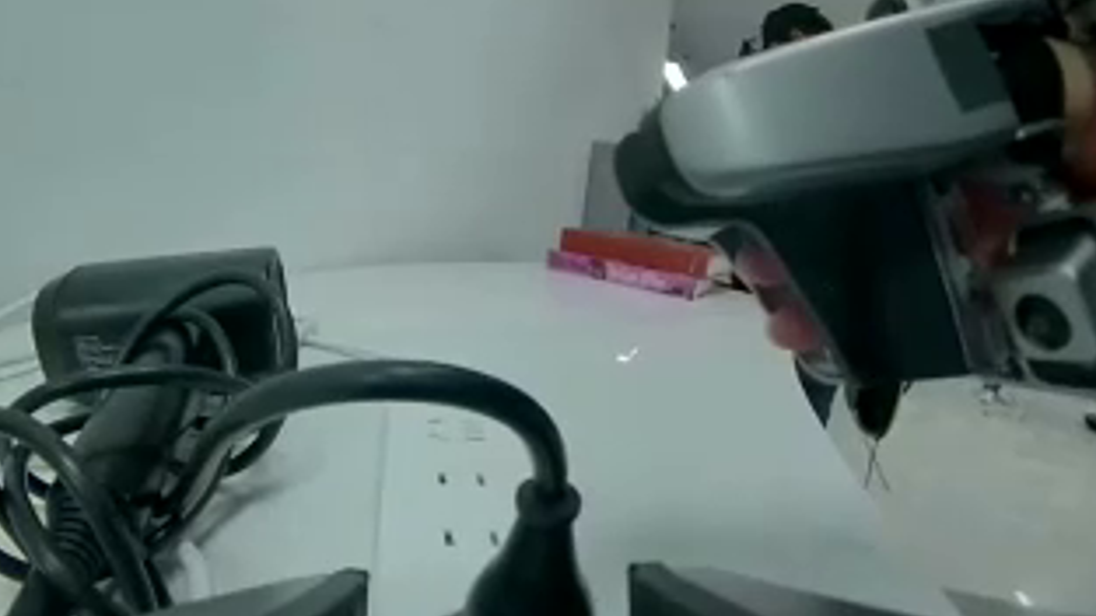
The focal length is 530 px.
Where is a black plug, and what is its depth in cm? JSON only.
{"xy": [526, 603], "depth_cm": 8.9}
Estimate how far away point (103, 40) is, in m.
0.34
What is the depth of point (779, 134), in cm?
8.9
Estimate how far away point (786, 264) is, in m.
0.12
